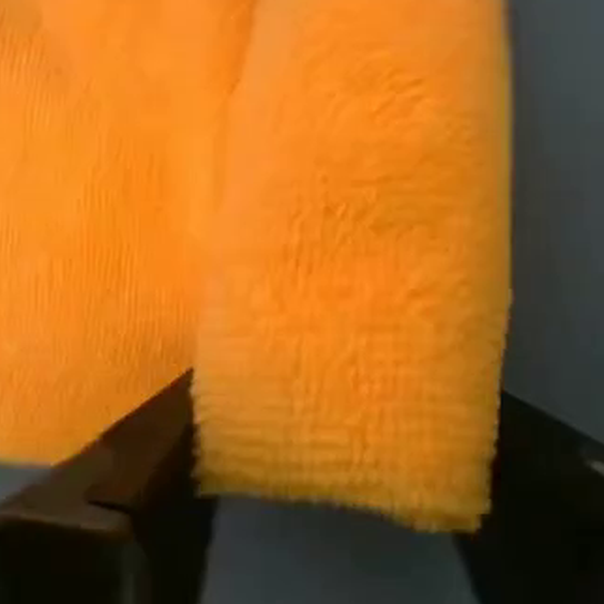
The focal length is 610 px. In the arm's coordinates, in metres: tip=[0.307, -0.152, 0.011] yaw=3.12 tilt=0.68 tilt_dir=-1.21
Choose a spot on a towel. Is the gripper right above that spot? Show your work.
Towel: pixel (355, 319)
Where the gripper would land: (322, 393)
Offset right in the image ≈ 0.012 m
Offset up in the image ≈ 0.005 m
Image right, in the arm's axes = (cos(yaw), sin(yaw)) = (cos(3.12), sin(3.12)) = (-1.000, 0.022)
Image up, in the arm's axes = (-sin(yaw), cos(yaw)) = (-0.022, -1.000)
Move = offset right × image right + offset up × image up = 0.012 × (-1.000, 0.022) + 0.005 × (-0.022, -1.000) = (-0.012, -0.005) m
New position = tip + move = (0.307, -0.152) + (-0.012, -0.005) = (0.295, -0.157) m
Length of the move = √((-0.012)² + (-0.005)²) = 0.013 m
Lined up (within 0.02 m)? 0.013 < 0.02, so yes
